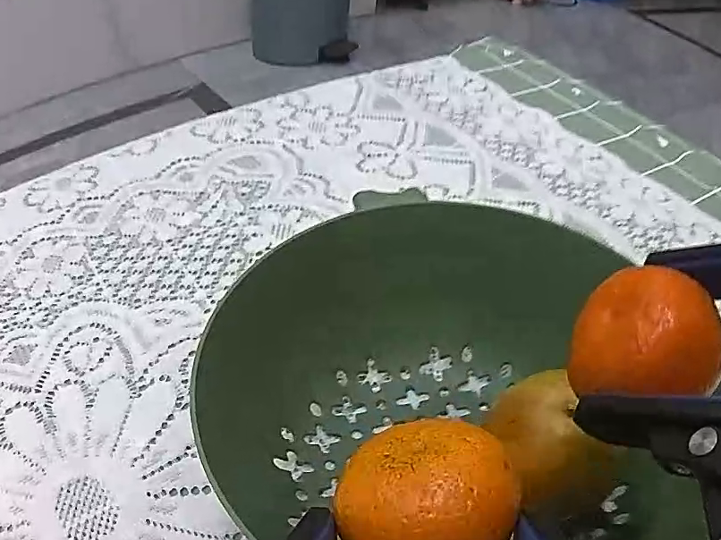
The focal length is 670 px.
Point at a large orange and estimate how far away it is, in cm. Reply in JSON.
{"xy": [426, 501], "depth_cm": 13.8}
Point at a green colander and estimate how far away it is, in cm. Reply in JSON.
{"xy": [401, 311], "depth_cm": 31.7}
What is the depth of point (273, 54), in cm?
150.8
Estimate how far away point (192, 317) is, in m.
0.35
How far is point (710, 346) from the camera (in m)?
0.17
